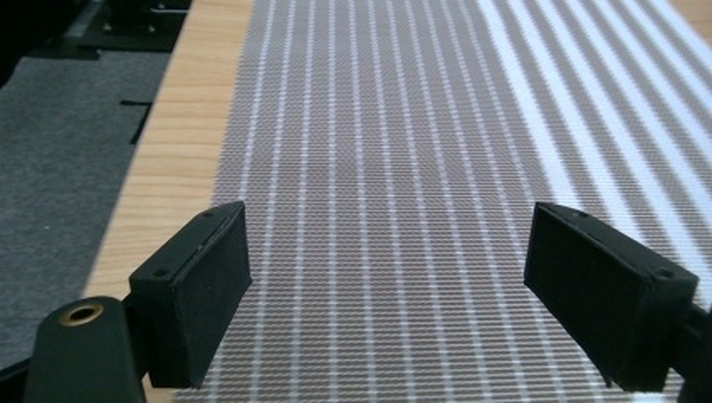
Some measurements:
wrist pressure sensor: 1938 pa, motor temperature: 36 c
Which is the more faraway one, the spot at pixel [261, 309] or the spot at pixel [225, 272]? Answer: spot at pixel [261, 309]
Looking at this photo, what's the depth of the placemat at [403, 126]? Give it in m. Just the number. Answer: 0.183
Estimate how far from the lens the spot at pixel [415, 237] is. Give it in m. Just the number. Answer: 0.150
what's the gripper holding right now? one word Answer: nothing
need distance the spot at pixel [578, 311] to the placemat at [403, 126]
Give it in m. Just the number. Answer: 0.123
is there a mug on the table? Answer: no, there's no mug
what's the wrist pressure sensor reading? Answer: 1938 pa
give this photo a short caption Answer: open gripper over a striped mat
